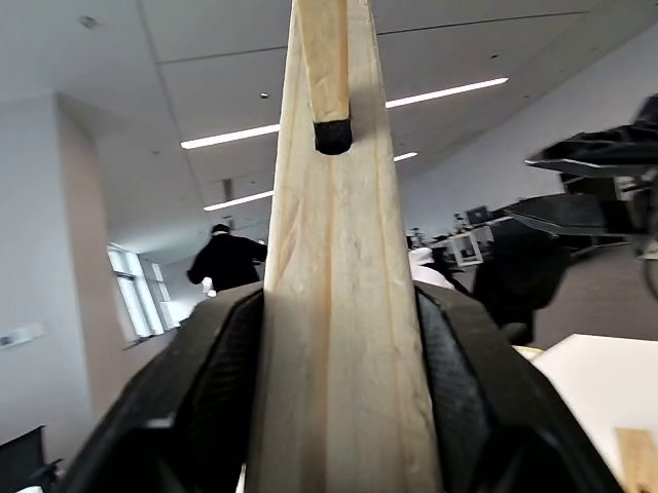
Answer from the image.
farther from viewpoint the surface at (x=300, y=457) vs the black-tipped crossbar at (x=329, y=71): the black-tipped crossbar at (x=329, y=71)
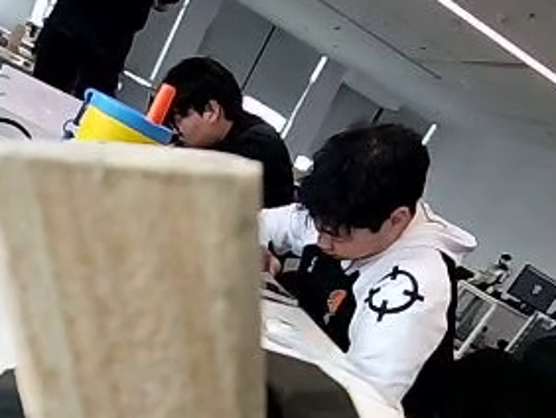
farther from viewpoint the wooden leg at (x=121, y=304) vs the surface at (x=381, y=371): the surface at (x=381, y=371)
